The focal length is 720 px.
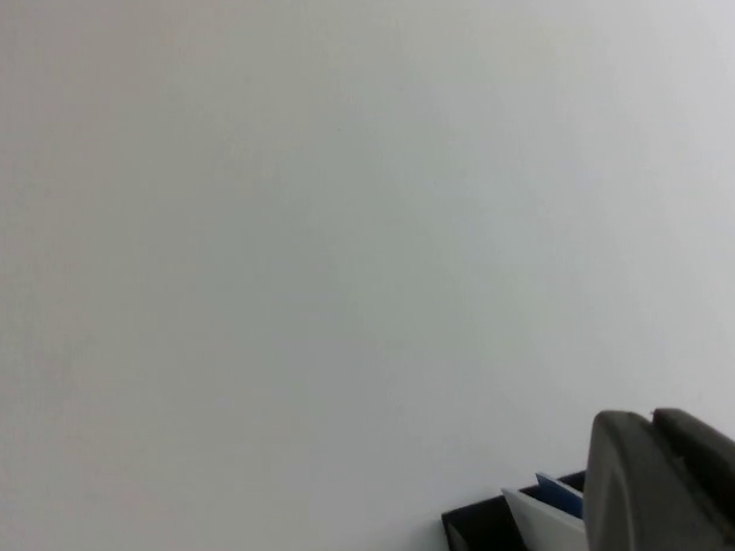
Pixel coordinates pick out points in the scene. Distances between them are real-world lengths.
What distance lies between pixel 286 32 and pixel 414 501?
1.191ft

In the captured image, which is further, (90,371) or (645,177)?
(645,177)

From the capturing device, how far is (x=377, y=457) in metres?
0.530

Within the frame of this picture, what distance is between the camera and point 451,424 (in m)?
0.543

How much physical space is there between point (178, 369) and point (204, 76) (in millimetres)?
213

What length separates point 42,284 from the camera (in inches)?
19.52

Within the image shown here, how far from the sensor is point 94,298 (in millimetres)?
501

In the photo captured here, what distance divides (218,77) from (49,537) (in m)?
0.339

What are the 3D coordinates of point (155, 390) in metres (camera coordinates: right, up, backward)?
(-0.147, -0.080, -0.503)

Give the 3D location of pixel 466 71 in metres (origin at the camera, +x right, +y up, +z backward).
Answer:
(0.078, 0.161, -0.572)

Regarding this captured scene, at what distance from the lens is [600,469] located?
0.109 m

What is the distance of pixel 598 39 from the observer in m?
0.599

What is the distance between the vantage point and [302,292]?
530 millimetres

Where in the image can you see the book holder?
(479,529)

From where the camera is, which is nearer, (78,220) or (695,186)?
(78,220)

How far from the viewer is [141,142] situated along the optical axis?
0.517 metres

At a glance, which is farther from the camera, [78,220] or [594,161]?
[594,161]

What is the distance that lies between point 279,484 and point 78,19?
35.9cm
